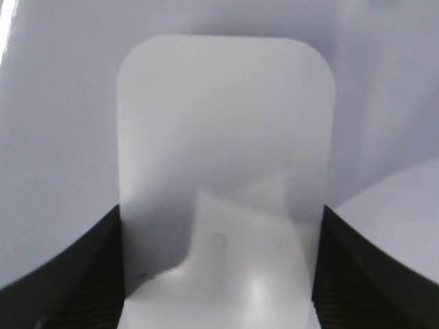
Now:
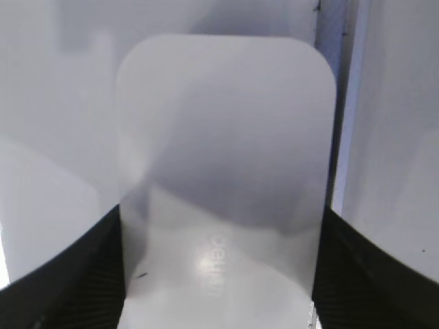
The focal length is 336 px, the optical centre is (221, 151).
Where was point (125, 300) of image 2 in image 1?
moved
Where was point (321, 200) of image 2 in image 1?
moved
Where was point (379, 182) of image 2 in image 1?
out of view
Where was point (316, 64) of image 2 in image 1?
moved
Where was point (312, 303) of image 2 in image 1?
moved
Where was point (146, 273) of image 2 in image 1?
moved
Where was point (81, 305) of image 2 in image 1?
on the gripper
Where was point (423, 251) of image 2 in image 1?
out of view
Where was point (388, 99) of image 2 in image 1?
out of view
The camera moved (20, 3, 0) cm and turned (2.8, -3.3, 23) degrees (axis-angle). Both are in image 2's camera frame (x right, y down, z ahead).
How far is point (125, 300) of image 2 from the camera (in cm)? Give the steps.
Match in image 1: it moved, so can't triangulate
Estimated depth: about 10.8 cm
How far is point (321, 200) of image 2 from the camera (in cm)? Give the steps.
Match in image 1: it moved, so can't triangulate
Estimated depth: about 10.0 cm
